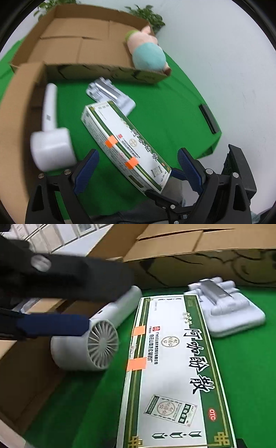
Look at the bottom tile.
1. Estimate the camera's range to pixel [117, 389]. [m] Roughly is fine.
0.19
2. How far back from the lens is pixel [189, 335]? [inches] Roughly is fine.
7
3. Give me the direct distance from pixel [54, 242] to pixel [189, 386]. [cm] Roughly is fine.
213
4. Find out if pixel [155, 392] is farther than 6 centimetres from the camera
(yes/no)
yes
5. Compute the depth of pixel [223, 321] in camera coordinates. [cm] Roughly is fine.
20
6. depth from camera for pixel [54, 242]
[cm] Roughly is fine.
184
